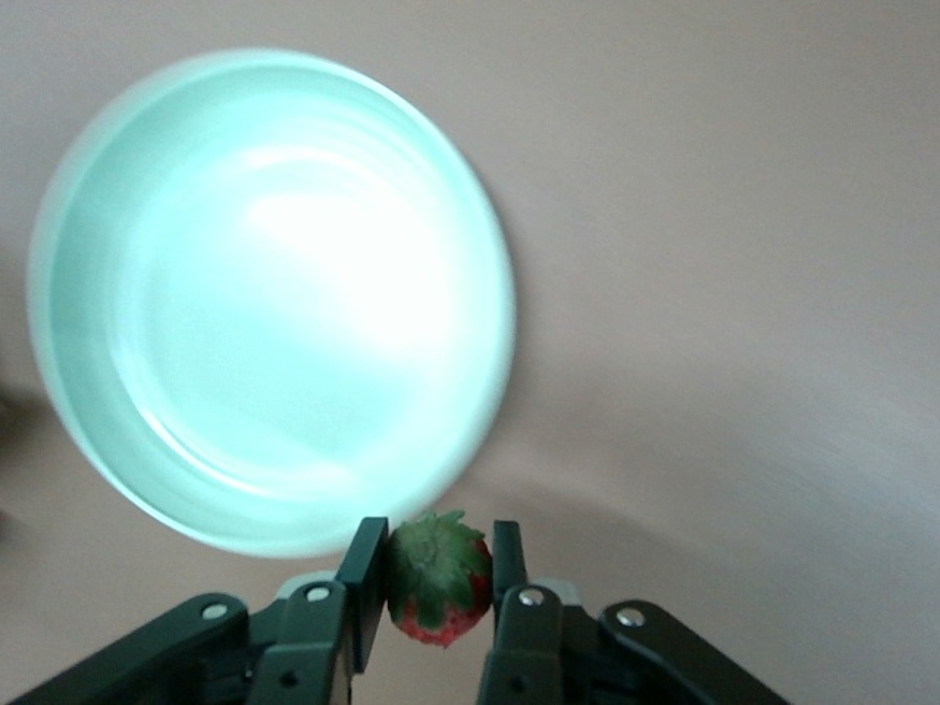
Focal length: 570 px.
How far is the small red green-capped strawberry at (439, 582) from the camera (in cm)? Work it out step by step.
Physical size ≈ 3.2 cm
Opposite edges: (439, 514), (439, 645)
Size in the image = 645 - 514 = 131 px
Depth = focal length · physical size / size in the image = 570 · 3.2 / 131 = 13.9 cm
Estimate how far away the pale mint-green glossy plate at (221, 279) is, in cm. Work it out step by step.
Physical size ≈ 19.9 cm
Opposite edges: (54, 406), (487, 194)
Size in the image = √((487 - 54)² + (406 - 194)²) = 482 px
Depth = focal length · physical size / size in the image = 570 · 19.9 / 482 = 23.5 cm
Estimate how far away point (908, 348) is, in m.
0.22
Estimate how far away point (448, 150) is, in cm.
21.3
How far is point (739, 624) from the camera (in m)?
0.23
